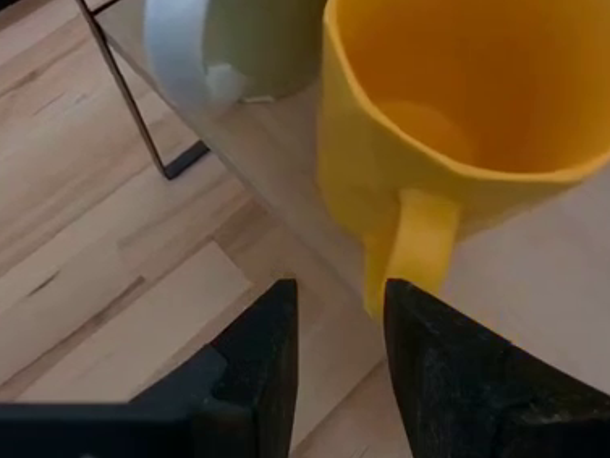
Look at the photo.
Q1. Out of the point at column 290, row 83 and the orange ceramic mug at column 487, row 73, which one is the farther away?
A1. Of the point at column 290, row 83 and the orange ceramic mug at column 487, row 73, the one with the larger depth is the point at column 290, row 83.

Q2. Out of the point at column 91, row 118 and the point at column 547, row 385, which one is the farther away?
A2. Of the point at column 91, row 118 and the point at column 547, row 385, the one with the larger depth is the point at column 91, row 118.

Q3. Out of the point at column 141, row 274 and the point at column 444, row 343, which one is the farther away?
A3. Of the point at column 141, row 274 and the point at column 444, row 343, the one with the larger depth is the point at column 141, row 274.

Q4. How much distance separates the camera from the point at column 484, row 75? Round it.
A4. The estimated depth of the point at column 484, row 75 from the camera is 7 inches.

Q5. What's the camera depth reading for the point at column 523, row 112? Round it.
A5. The range from the camera to the point at column 523, row 112 is 7 inches.

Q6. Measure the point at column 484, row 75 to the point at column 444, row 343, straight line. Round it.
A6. The actual distance between the point at column 484, row 75 and the point at column 444, row 343 is close to 6 inches.

